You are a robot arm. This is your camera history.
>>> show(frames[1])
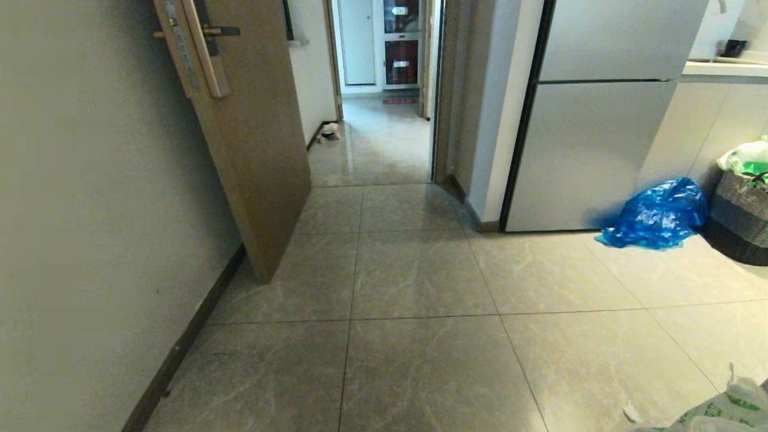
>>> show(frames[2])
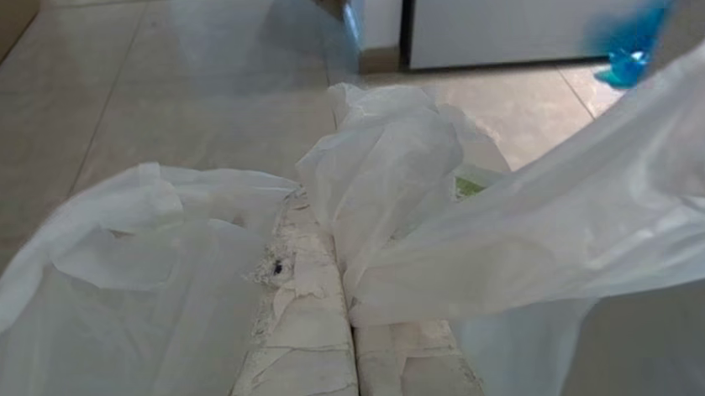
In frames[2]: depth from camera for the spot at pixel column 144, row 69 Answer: 1.6 m.
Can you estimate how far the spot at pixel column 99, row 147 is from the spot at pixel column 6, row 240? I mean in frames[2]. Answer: 0.3 m.
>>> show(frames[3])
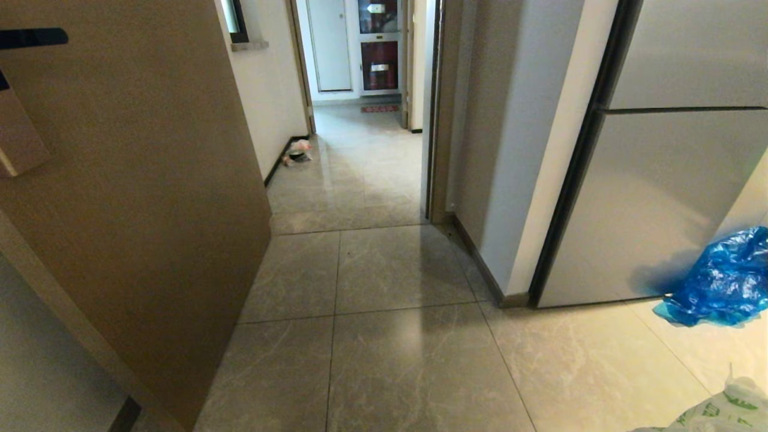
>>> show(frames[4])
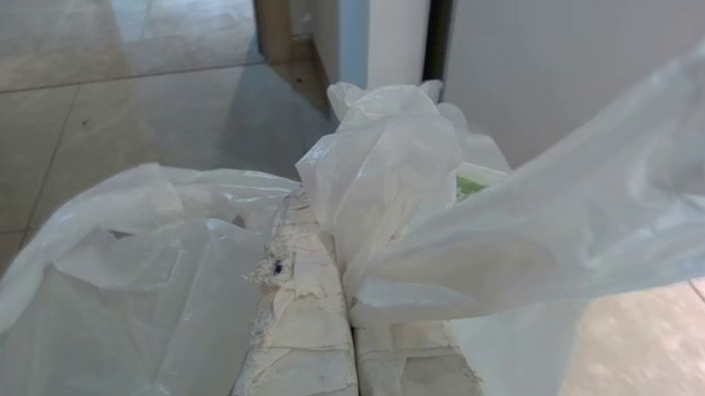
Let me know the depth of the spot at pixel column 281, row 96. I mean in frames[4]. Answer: 1.4 m.
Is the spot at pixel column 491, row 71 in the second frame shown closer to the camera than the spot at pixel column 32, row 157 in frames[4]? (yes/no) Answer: No.
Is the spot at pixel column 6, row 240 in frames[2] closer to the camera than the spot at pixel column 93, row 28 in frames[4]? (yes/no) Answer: Yes.
